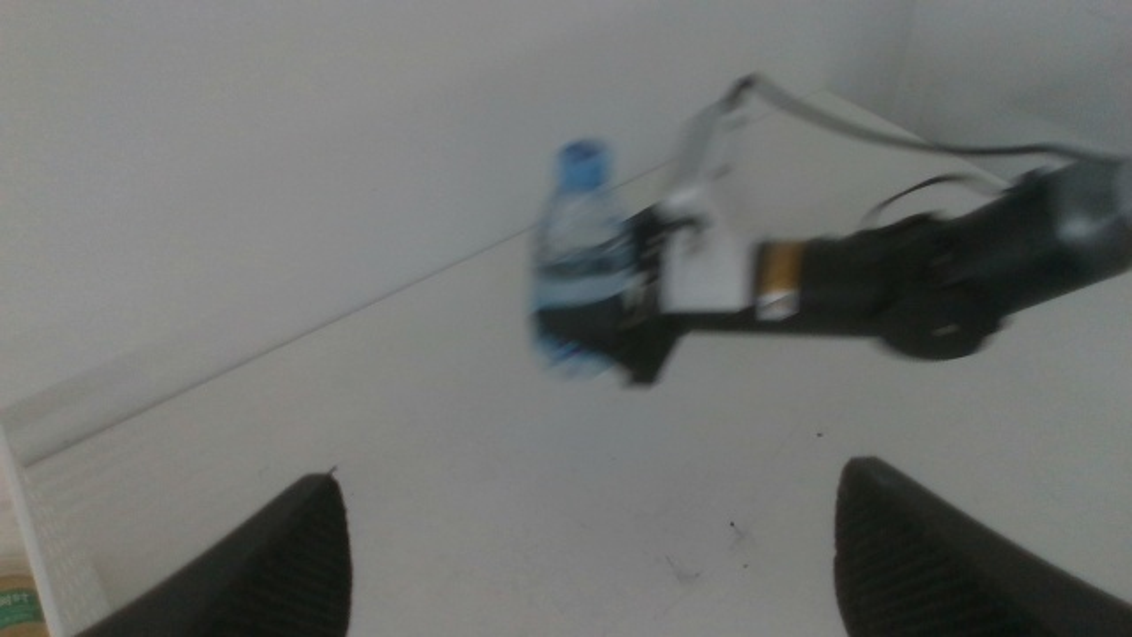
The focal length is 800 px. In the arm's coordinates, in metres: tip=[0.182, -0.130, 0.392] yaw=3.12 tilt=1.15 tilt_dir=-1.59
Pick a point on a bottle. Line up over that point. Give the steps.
Bottle: pixel (575, 266)
Spot straight below the gripper: below the picture
Error right in the picture ≈ 0.000 m
Error up in the picture ≈ 0.293 m
Picture right, in the arm's axes = (cos(yaw), sin(yaw)) = (cos(3.12), sin(3.12)) = (-1.000, 0.022)
Picture up, in the arm's axes = (-sin(yaw), cos(yaw)) = (-0.022, -1.000)
Move = error right * picture right + error up * picture up = 0.000 * (-1.000, 0.022) + 0.293 * (-0.022, -1.000) = (-0.006, -0.293) m
Target = tip + move = (0.182, -0.130) + (-0.006, -0.293) = (0.176, -0.423) m
Length of the move = sqrt((-0.006)^2 + (-0.293)^2) = 0.293 m
Lined up to begin with (within 0.02 m)? 0.293 >= 0.02, so no
